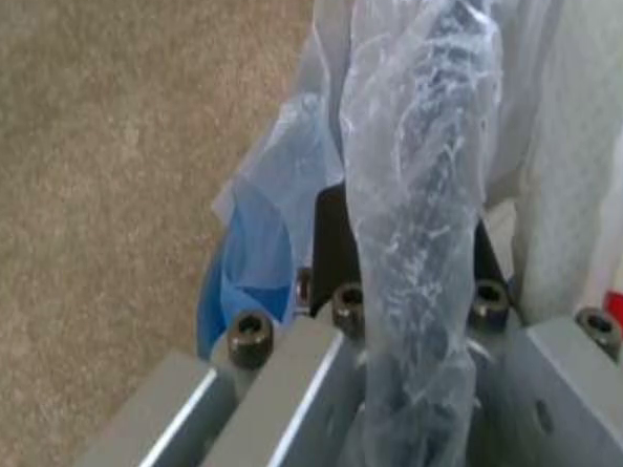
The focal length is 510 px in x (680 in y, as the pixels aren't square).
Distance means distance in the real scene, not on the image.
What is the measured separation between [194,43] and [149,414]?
41.3 centimetres

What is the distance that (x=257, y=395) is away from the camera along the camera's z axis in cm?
8.2

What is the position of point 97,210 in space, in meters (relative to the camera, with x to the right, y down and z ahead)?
(-0.167, -0.014, 0.409)

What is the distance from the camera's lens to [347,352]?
0.313 feet

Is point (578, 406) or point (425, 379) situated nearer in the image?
point (578, 406)

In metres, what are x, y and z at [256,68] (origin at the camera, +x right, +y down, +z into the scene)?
(-0.049, -0.111, 0.456)

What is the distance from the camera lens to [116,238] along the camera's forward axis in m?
0.405

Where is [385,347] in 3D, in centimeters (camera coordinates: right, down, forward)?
(1.4, 1.6, 9.9)

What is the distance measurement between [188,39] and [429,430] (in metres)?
0.414

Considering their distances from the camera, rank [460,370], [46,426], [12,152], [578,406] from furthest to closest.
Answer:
[12,152] > [46,426] > [460,370] > [578,406]

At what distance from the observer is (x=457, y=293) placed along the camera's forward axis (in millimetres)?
100

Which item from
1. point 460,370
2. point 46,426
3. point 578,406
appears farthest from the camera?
point 46,426

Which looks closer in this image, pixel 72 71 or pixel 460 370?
pixel 460 370

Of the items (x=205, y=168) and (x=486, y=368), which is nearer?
(x=486, y=368)

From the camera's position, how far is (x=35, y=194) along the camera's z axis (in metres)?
0.409

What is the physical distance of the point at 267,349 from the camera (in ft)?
0.327

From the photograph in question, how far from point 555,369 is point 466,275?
0.023 meters

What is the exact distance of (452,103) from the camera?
9.5cm

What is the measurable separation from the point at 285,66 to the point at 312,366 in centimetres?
39.5

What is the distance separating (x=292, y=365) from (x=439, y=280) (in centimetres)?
3.2

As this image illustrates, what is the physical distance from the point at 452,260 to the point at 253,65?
1.264 feet

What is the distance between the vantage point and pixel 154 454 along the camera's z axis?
74 mm

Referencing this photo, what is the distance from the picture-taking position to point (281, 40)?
466 mm
